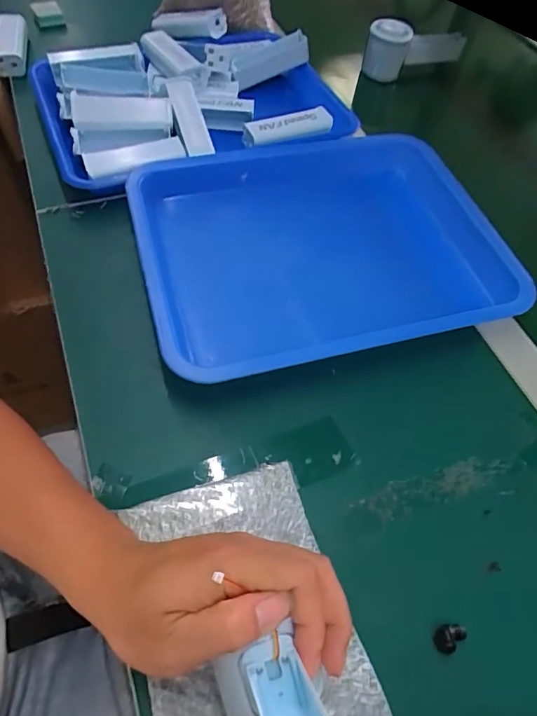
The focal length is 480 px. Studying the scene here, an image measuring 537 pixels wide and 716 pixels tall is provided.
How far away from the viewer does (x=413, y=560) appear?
32.5cm

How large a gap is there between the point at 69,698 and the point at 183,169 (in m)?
0.49

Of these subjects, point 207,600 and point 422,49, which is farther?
point 422,49

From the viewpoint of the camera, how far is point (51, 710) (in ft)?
1.27

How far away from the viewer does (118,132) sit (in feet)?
1.65

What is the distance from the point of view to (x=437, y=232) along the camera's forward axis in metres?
0.57

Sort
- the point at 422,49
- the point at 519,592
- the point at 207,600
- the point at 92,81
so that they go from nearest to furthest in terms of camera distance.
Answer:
the point at 207,600 < the point at 519,592 < the point at 92,81 < the point at 422,49

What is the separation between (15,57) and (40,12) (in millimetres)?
191

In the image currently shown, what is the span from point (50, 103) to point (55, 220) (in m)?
0.16

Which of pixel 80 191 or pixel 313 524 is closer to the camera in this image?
pixel 313 524

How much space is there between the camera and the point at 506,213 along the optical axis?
1.37m

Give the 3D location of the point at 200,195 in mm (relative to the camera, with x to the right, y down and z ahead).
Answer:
(-72, -172, 505)

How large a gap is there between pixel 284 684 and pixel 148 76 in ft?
2.08

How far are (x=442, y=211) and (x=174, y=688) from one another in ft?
1.72

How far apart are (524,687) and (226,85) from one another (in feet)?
2.15

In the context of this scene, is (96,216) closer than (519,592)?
No

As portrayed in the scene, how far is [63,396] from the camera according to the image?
2.926 ft

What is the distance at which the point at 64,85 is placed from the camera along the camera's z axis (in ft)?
1.81

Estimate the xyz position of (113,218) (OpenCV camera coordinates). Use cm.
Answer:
(-15.3, -13.8, 47.2)

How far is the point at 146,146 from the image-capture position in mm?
498

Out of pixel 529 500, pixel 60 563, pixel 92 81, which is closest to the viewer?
pixel 60 563

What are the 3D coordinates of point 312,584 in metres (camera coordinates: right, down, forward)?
(0.021, 0.109, 0.230)

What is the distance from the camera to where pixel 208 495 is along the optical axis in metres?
0.33
